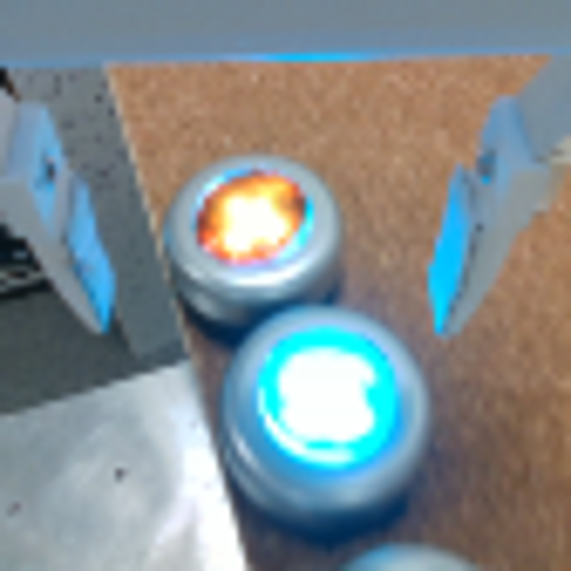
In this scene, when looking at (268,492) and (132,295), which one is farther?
(132,295)

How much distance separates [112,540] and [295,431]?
52.0 centimetres

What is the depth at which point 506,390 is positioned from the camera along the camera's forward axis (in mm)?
268

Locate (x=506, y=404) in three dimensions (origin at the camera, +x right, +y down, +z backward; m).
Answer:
(0.079, 0.044, -0.265)

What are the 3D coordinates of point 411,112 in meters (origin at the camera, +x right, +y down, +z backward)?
(0.057, -0.084, -0.346)

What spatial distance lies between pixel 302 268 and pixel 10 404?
1.560 m

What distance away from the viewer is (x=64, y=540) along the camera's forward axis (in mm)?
671

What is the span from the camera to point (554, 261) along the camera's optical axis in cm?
29.8

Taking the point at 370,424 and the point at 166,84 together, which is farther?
the point at 166,84

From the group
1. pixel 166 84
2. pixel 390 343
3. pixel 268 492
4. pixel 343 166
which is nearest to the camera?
pixel 268 492

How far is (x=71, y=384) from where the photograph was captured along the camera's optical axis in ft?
5.461

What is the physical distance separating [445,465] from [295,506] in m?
0.065

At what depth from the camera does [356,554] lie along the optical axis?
238 millimetres

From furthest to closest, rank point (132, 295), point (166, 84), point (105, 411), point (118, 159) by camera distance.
point (132, 295) > point (118, 159) > point (105, 411) > point (166, 84)

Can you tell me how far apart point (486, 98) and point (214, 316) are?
0.182 m

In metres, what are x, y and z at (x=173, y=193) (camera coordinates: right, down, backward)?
(-0.054, -0.042, -0.323)

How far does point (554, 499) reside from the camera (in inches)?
9.69

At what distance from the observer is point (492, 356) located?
27.6 cm

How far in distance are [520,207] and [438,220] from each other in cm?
17.1

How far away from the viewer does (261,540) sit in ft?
0.791

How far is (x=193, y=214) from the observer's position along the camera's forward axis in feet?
0.875

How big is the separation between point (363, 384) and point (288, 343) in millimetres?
28

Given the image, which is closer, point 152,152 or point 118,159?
point 152,152
